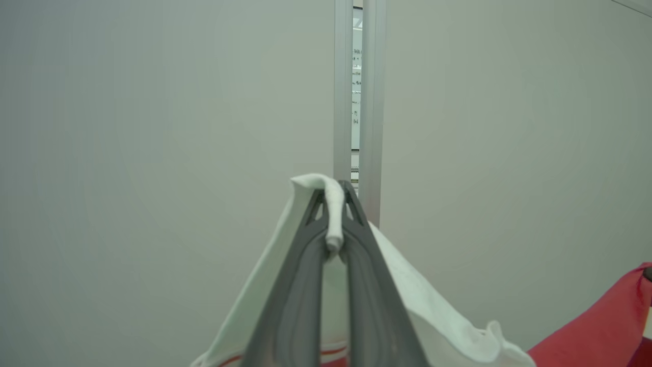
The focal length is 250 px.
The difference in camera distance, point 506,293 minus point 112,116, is 15.6 centimetres.
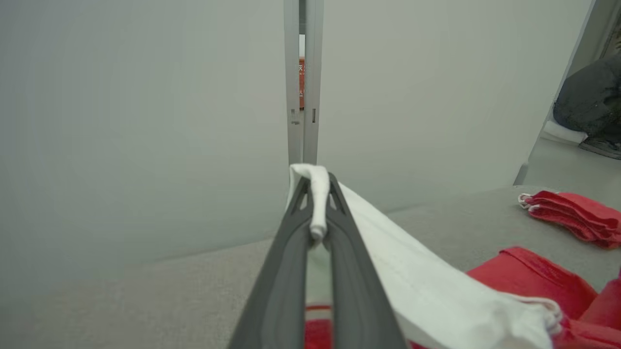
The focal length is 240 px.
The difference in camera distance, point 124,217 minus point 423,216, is 12.5 centimetres.
